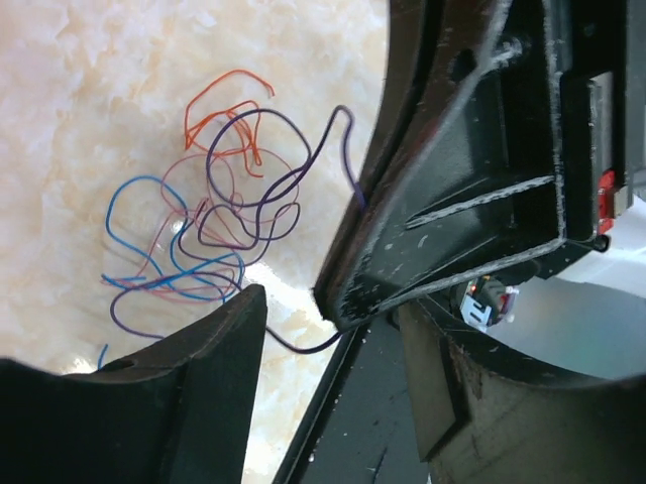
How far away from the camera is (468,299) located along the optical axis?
41.3 centimetres

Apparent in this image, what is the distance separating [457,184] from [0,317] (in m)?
0.27

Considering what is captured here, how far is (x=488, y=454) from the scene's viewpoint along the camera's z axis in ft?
0.21

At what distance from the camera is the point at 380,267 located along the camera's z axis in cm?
11.5

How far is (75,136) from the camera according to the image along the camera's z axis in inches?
10.56

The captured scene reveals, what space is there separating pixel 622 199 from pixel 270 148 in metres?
0.27

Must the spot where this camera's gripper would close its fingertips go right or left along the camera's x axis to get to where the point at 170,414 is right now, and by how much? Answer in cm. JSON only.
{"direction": "left", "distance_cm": 2.7}

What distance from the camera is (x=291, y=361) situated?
313mm

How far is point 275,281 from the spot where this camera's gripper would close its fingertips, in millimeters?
176

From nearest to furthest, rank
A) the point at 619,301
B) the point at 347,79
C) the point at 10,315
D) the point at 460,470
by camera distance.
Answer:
the point at 460,470 → the point at 10,315 → the point at 347,79 → the point at 619,301

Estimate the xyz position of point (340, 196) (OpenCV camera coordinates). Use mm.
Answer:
(11, -43, 363)

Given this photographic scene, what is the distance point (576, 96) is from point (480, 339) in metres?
0.07

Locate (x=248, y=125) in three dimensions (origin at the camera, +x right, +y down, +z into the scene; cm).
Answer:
(-6.7, -9.9, 33.2)

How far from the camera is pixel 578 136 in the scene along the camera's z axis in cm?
11.1

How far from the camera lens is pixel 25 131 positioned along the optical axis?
25.5 centimetres

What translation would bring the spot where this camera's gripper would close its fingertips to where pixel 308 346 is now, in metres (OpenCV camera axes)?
(-0.017, 0.066, 0.173)

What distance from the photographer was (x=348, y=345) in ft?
1.12

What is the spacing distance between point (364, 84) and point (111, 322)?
0.32 metres

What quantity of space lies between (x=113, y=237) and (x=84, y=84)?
112 mm

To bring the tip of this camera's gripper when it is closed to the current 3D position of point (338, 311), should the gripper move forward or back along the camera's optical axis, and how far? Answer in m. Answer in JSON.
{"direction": "back", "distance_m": 0.036}

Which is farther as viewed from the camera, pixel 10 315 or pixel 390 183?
pixel 10 315

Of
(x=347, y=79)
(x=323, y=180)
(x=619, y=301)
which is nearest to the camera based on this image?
(x=323, y=180)

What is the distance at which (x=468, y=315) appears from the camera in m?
0.41

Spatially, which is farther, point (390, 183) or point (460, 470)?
point (390, 183)

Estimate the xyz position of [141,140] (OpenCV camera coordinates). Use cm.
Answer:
(-13.7, -7.5, 28.9)

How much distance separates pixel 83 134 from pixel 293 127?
16.3 centimetres
